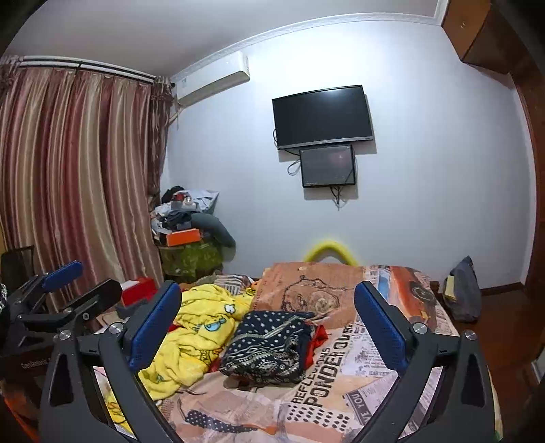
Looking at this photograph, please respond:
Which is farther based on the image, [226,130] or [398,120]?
[226,130]

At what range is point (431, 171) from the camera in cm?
100.9

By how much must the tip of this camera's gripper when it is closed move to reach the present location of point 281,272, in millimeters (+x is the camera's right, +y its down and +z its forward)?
(56, 138, 639)

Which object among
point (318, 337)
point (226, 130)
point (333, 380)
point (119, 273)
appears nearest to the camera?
point (333, 380)

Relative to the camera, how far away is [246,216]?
1.648 metres

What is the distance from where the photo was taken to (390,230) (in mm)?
1210

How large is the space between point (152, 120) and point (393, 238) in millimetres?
2251

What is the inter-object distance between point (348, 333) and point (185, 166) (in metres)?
1.858

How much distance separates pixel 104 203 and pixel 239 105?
1.291 metres

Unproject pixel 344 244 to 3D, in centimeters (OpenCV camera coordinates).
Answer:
(52.9, 13.0, 136.5)

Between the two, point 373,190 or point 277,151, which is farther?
point 277,151

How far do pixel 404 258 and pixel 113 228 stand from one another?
2.153 metres

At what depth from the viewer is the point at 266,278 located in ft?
2.420

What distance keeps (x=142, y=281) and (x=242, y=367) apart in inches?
34.83

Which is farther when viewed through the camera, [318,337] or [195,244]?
[195,244]

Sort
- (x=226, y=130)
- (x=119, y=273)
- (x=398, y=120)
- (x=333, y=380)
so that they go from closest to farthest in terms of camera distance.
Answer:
(x=333, y=380) < (x=398, y=120) < (x=119, y=273) < (x=226, y=130)

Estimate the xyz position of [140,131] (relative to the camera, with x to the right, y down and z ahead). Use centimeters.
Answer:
(-114.4, -85.7, 153.0)

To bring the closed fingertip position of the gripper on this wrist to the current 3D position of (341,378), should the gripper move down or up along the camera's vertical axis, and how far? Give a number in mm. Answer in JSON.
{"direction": "down", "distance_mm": 334}

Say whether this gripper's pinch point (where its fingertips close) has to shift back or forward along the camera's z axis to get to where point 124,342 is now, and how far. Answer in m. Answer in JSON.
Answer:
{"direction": "back", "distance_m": 0.052}

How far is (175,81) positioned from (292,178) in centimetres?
157.6

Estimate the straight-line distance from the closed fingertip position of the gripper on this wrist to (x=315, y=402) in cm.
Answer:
42.9

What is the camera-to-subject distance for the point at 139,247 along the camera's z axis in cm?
148.1

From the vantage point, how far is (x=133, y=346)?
77 millimetres

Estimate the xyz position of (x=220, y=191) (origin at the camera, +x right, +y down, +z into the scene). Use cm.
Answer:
(-37.6, -28.1, 170.6)

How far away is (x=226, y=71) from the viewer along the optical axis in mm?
1349

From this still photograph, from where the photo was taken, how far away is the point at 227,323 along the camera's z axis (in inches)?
24.54

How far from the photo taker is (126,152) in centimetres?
138.1
